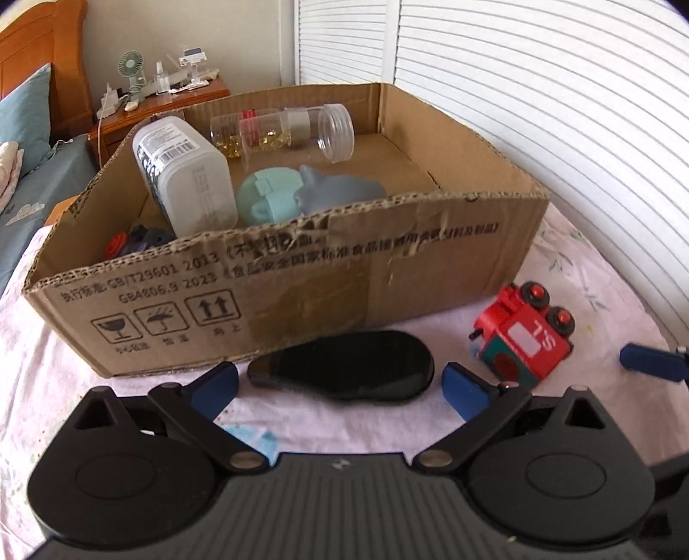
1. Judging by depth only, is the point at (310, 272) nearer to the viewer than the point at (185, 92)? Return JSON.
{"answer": true}
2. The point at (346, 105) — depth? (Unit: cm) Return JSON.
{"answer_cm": 30.0}
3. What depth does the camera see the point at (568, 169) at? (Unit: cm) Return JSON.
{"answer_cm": 32.6}
